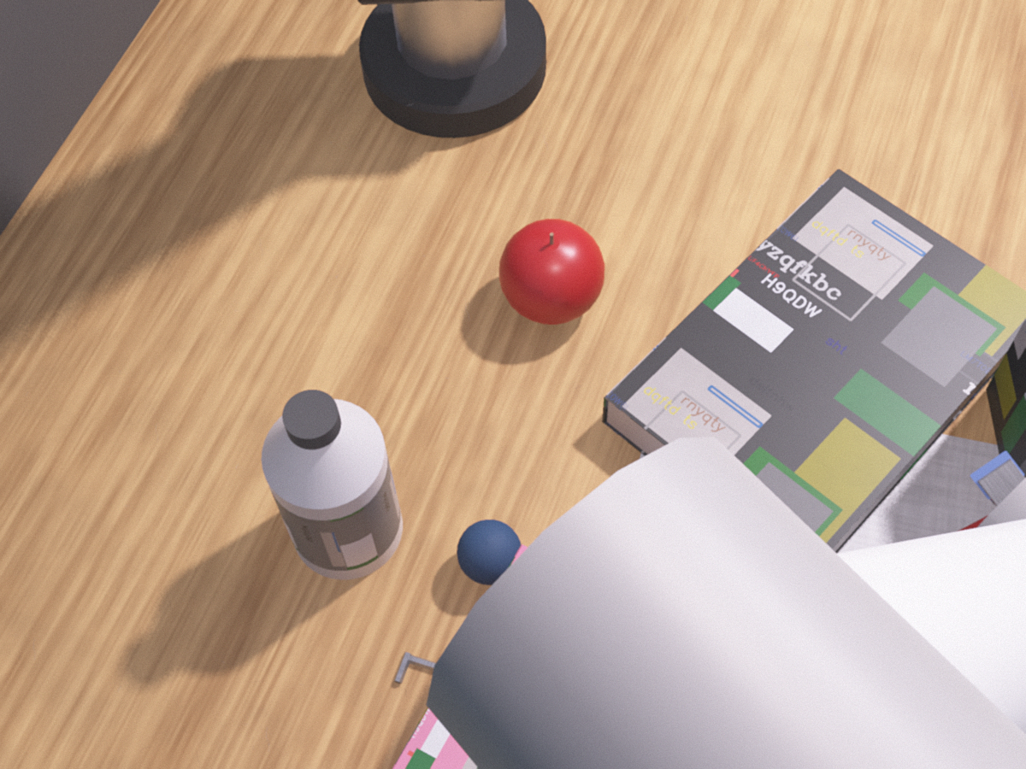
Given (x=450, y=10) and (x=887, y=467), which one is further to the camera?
(x=450, y=10)

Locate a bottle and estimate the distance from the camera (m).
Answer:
(333, 485), 0.749 m

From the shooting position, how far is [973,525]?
2.453 ft

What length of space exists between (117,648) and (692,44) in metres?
0.611

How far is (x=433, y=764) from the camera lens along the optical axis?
697mm

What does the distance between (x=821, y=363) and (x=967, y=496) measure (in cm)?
12.4

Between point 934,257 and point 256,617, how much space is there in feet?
1.635

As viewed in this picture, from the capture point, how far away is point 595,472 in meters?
0.878

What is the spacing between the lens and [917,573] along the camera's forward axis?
38.4 cm

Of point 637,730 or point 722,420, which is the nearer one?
point 637,730

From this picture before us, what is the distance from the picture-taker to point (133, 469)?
34.95 inches

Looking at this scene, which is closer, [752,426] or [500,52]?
[752,426]

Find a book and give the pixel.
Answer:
(828, 356)

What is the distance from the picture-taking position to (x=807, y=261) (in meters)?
0.912

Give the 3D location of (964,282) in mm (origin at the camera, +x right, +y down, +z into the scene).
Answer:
(297, -67, 900)

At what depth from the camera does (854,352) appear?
87.6 cm

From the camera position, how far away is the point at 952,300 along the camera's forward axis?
894 mm

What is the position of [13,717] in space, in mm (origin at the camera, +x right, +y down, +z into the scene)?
(-296, 197, 809)

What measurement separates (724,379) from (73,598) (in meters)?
0.428
